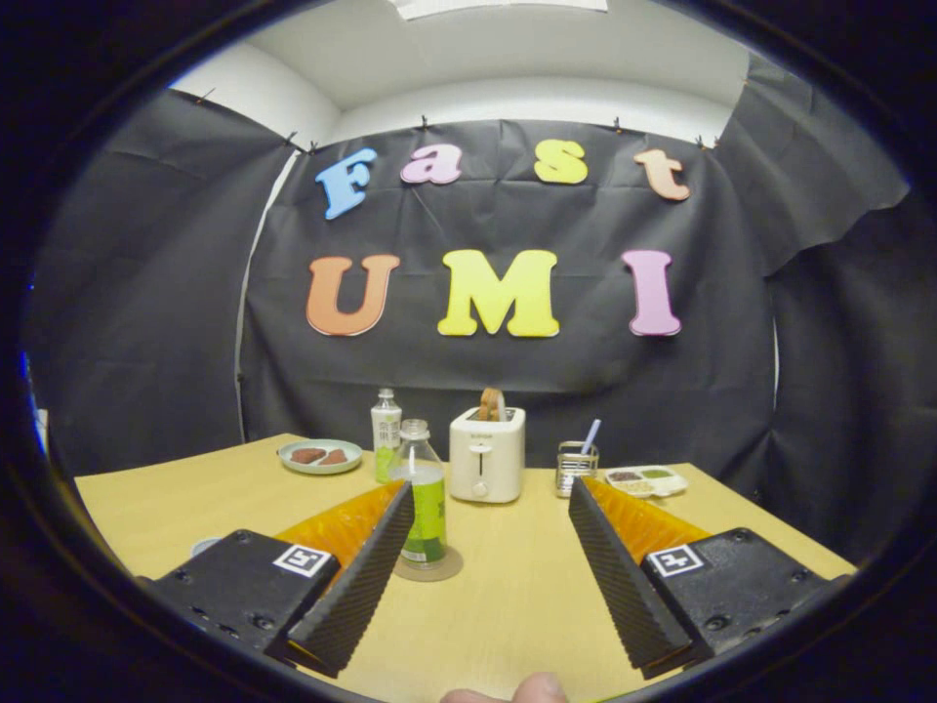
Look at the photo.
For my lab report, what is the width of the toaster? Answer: approximately 0.131 m
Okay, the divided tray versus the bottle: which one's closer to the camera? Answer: the bottle
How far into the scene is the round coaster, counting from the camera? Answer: approximately 0.280 m
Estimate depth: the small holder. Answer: approximately 0.554 m
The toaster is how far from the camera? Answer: approximately 0.515 m
